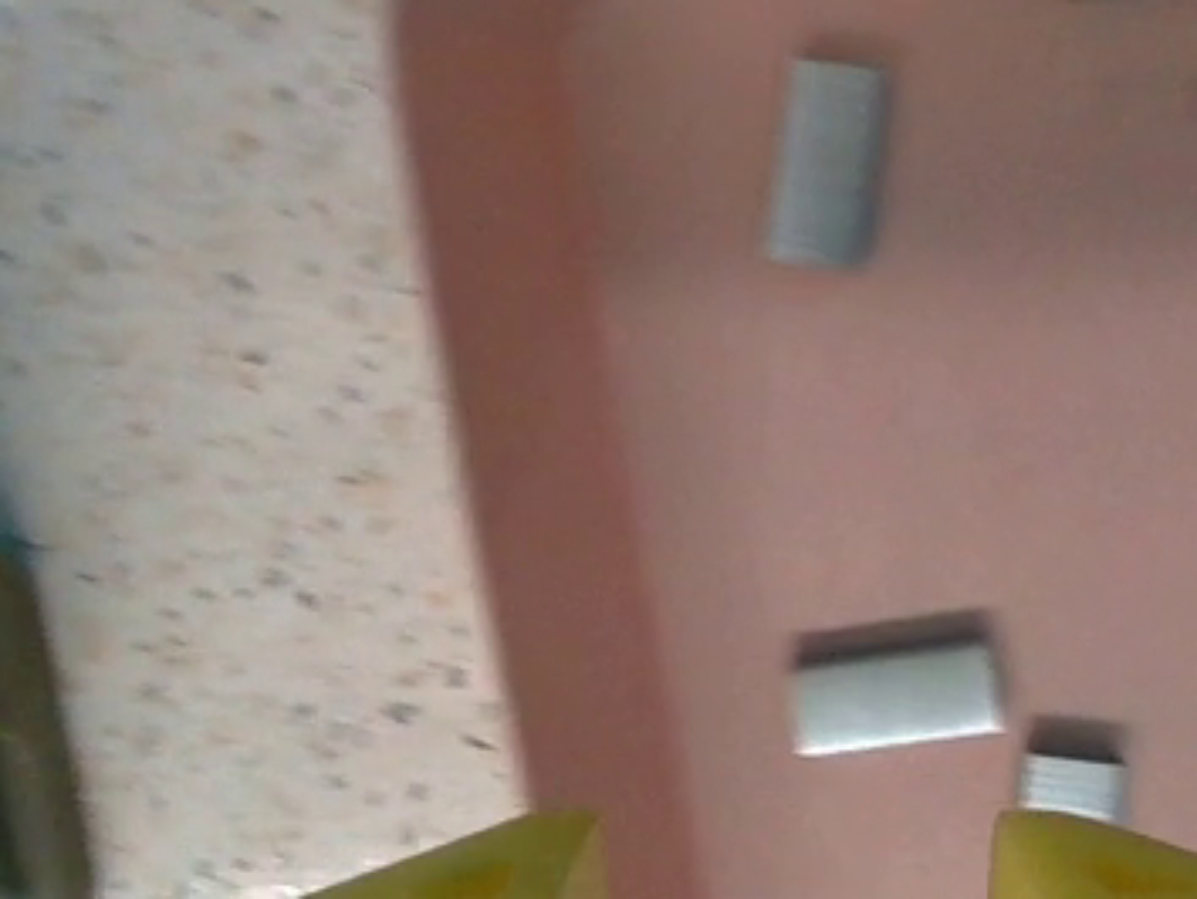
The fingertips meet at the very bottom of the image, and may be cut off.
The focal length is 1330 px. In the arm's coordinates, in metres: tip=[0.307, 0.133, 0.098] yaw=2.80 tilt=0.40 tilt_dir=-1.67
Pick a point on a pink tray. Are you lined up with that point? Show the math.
Pink tray: at (1046, 420)
Going straight down, the gripper lands at: (856, 593)
Error right in the image ≈ 0.025 m
Error up in the image ≈ 0.024 m
Image right, in the arm's axes = (cos(yaw), sin(yaw)) = (cos(2.80), sin(2.80)) = (-0.942, 0.335)
Image up, in the arm's axes = (-sin(yaw), cos(yaw)) = (-0.335, -0.942)
Move = error right · image right + error up · image up = 0.025 · (-0.942, 0.335) + 0.024 · (-0.335, -0.942) = (-0.032, -0.014) m
Target = tip + move = (0.307, 0.133) + (-0.032, -0.014) = (0.275, 0.119) m
Length of the move = √((-0.032)² + (-0.014)²) = 0.035 m
Lined up (within 0.02 m)? 0.035 ≥ 0.02, so no
